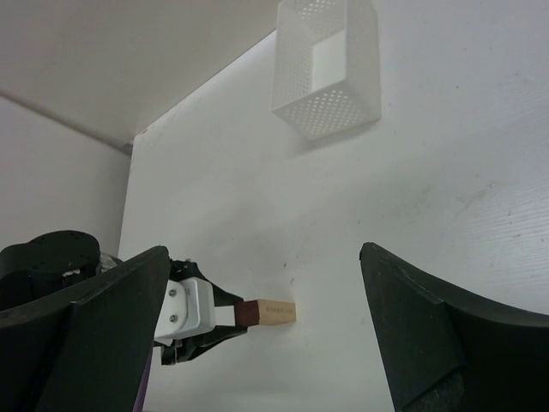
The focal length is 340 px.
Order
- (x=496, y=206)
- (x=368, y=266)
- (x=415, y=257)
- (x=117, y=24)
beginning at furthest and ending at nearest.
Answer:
(x=117, y=24) → (x=415, y=257) → (x=496, y=206) → (x=368, y=266)

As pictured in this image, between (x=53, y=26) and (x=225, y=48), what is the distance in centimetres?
33.2

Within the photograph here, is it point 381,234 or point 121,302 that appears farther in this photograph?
point 381,234

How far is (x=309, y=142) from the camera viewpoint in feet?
1.766

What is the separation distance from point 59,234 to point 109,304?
231mm

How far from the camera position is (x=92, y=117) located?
90.1cm

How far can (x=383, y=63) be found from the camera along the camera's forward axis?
0.490 m

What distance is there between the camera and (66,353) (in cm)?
7.7

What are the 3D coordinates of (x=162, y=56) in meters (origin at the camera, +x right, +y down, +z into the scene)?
(-0.247, -0.331, 0.731)

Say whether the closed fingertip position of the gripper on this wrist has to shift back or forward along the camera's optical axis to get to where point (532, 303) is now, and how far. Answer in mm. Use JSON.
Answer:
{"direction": "forward", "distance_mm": 156}

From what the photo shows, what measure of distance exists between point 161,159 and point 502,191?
28.50 inches

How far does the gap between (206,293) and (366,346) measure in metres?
0.221

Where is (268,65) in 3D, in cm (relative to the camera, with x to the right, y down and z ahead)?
(-1.4, -28.0, 66.4)

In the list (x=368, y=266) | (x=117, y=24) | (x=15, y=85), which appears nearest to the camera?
(x=368, y=266)

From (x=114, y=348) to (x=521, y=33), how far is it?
489mm

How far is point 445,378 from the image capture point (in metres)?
0.075

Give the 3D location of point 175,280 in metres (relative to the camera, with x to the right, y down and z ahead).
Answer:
(-0.080, 0.057, 0.269)

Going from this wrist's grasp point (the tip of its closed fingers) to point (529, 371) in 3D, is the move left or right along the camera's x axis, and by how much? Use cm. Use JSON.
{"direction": "right", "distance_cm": 4.6}

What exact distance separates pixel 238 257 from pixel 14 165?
2.069 ft

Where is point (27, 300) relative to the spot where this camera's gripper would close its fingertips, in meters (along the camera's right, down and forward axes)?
(-0.187, 0.052, 0.109)

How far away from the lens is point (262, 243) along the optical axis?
1.777ft

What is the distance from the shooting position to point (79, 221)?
2.894ft

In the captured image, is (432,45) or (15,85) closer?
(432,45)

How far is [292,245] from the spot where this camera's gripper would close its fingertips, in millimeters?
357

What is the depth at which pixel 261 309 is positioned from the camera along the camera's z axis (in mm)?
412

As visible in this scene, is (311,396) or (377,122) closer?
(311,396)

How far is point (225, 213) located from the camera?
62.4 centimetres
